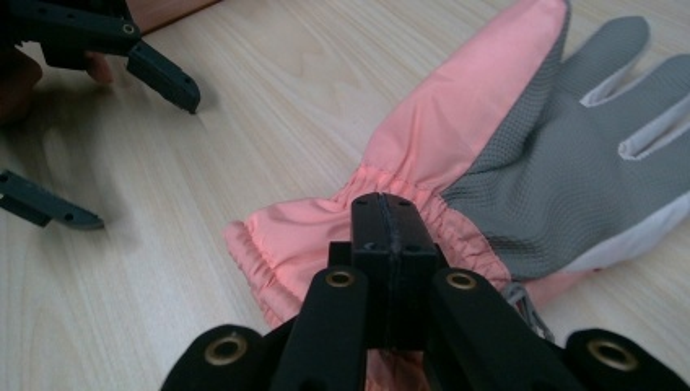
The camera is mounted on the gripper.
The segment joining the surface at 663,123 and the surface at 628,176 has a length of 43 mm.
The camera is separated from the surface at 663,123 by 150 mm.
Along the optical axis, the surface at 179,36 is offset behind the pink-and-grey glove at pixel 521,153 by 114 mm.
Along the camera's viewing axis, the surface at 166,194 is 183 mm out.
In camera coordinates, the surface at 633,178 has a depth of 130 mm.
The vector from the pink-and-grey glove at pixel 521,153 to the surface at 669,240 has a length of 73 mm.
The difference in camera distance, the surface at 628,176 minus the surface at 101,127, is -84 mm.
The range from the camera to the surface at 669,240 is 144 mm.
